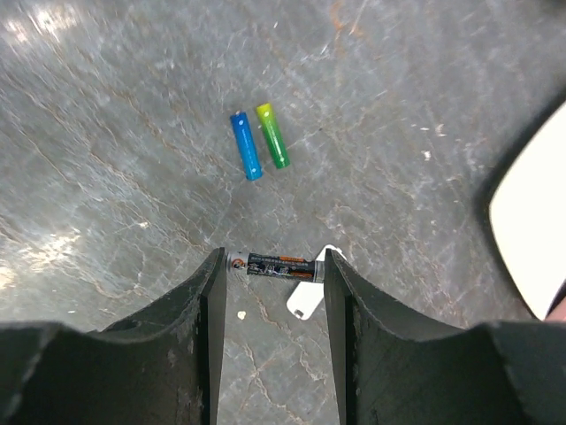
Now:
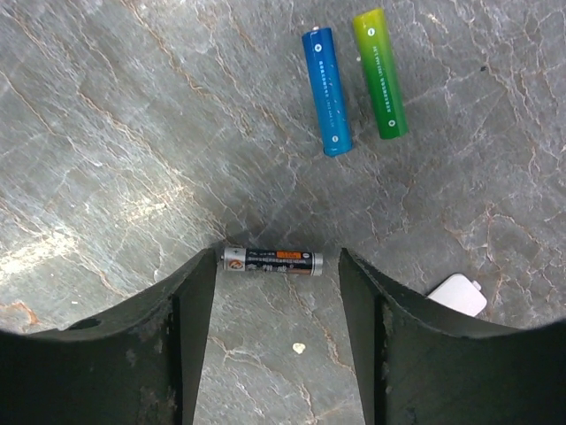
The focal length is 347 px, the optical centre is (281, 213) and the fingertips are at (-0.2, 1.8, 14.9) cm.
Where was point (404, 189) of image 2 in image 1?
[292, 197]
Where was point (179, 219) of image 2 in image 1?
[157, 232]
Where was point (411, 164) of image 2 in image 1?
[293, 182]
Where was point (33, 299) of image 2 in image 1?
[34, 315]
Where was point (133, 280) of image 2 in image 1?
[122, 283]
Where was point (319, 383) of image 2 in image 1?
[257, 340]
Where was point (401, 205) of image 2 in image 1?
[292, 206]
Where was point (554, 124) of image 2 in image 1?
[357, 155]
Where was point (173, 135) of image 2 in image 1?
[154, 176]
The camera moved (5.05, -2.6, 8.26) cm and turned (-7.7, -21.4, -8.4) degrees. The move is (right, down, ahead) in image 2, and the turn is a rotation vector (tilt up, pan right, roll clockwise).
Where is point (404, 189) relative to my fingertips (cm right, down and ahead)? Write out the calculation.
In image 1: (292, 197)
Lens distortion: small
Corrected for the turn = (292, 197) rotated by (7.7, 21.4, 8.4) degrees = (437, 158)
Parallax in x = 437 − 404 = 33 px
Pixels from centre = 437 − 281 = 156 px
Depth = (focal length × move right − pixels from centre × move ahead) / parallax = (347 × 5.05 − 156 × 8.26) / 33 = (1752.35 − 1288.56) / 33 = 463.79 / 33 = 14.1 cm
Right of the camera = (x − centre x) × depth / focal length = (404 − 281) × 14.1 / 347 = 5.0 cm
Down from the camera = (y − centre y) × depth / focal length = (189 − 213) × 14.1 / 347 = -1.0 cm
From the fingertips = (right, down, depth) − fingertips = (5.0, -1.0, 14.1) − (-0.2, 1.8, 14.9) = (5.2, -2.8, -0.8) cm
If I closed now, would that point be between the fingertips? no
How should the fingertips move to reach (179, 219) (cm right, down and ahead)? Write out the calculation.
In image 1: (157, 232)
Lens distortion: small
Corrected for the turn = (157, 232) rotated by (7.7, 21.4, 8.4) degrees = (293, 177)
Parallax in x = 293 − 179 = 114 px
Pixels from centre = 293 − 281 = 12 px
Depth = (focal length × move right − pixels from centre × move ahead) / parallax = (347 × 5.05 − 12 × 8.26) / 114 = (1752.35 − 99.12) / 114 = 1653.23 / 114 = 14.5 cm
Right of the camera = (x − centre x) × depth / focal length = (179 − 281) × 14.5 / 347 = -4.3 cm
Down from the camera = (y − centre y) × depth / focal length = (219 − 213) × 14.5 / 347 = 0.3 cm
From the fingertips = (right, down, depth) − fingertips = (-4.3, 0.3, 14.5) − (-0.2, 1.8, 14.9) = (-4.1, -1.5, -0.4) cm
If I closed now, would that point be between the fingertips? maybe
